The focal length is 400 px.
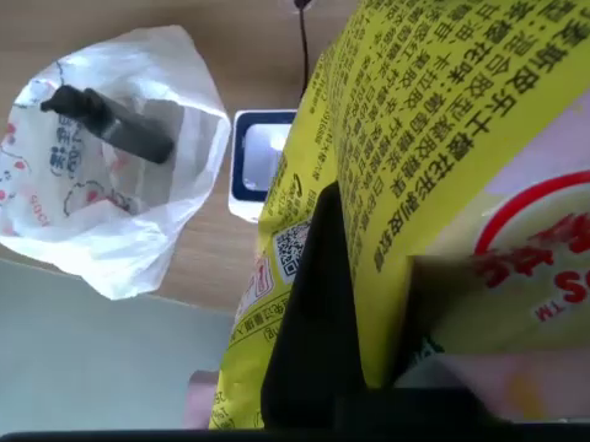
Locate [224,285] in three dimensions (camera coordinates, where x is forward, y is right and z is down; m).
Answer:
(0.458, -0.079, 0.072)

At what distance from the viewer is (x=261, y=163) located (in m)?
0.402

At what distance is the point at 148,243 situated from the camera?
0.449 m

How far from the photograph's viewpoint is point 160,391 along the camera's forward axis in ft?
4.223

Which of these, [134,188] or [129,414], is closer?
[134,188]

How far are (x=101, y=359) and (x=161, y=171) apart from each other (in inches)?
44.03

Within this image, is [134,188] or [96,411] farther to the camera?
[96,411]

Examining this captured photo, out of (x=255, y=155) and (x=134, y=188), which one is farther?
(x=134, y=188)

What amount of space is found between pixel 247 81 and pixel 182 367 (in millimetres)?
1040

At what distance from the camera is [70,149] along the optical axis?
562 mm

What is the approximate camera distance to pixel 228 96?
1.653ft

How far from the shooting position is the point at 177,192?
0.484 metres

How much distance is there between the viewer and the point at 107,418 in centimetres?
132.8

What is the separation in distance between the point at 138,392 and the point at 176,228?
1077 millimetres

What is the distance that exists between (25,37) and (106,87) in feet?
0.988

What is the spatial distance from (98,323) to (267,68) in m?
1.231

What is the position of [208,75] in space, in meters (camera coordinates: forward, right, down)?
(0.505, -0.107, -0.181)

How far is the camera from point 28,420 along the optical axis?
4.659ft

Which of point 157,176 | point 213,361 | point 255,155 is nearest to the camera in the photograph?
point 255,155

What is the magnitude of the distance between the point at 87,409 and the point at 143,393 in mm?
214

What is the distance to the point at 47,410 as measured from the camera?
1405 millimetres

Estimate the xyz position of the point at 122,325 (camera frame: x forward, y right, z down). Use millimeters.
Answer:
(1373, -570, 348)

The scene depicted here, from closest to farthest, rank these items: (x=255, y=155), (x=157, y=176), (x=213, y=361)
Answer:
1. (x=255, y=155)
2. (x=157, y=176)
3. (x=213, y=361)
